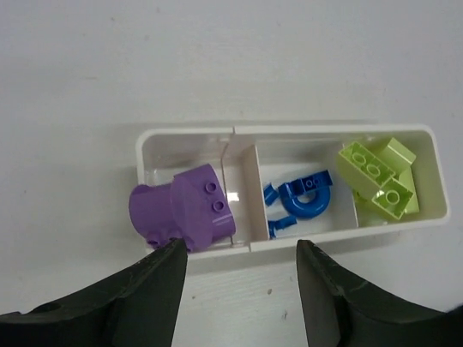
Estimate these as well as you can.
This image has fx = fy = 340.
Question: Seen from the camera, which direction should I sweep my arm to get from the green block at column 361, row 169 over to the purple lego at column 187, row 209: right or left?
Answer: left

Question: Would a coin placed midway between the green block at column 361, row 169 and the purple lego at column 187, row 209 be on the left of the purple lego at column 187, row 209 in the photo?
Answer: no

